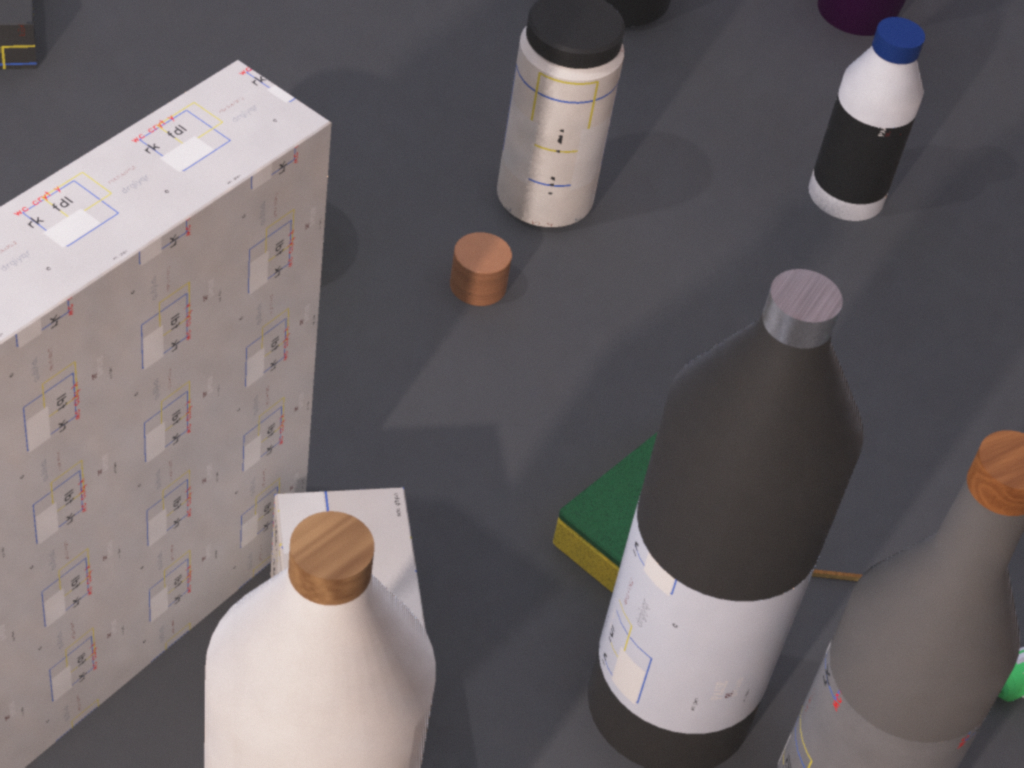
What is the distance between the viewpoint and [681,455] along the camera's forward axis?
33.57 inches

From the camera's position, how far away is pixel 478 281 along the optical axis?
1.196 metres

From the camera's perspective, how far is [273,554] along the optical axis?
103.6 cm

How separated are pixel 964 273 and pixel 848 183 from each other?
0.314ft

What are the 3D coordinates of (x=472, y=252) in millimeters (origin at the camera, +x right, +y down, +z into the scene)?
(-24, -80, 1201)

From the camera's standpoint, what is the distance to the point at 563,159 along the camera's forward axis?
1214mm

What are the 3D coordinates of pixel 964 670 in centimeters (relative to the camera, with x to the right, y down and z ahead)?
(19.1, 12.1, 83.3)

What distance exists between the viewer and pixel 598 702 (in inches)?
39.97

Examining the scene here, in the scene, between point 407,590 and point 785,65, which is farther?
point 785,65

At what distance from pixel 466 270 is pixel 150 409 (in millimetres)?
357

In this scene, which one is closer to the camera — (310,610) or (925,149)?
(310,610)

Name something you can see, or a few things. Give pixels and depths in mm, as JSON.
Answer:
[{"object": "jar", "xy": [560, 110], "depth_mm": 1185}, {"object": "cylinder", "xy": [480, 269], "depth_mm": 1192}]

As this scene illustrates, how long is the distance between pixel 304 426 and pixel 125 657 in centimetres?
14.6

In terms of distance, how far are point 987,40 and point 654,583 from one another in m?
0.697

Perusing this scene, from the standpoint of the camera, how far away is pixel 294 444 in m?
1.009

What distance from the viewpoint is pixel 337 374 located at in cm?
116.3

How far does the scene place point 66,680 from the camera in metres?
0.954

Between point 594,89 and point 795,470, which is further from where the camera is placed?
point 594,89
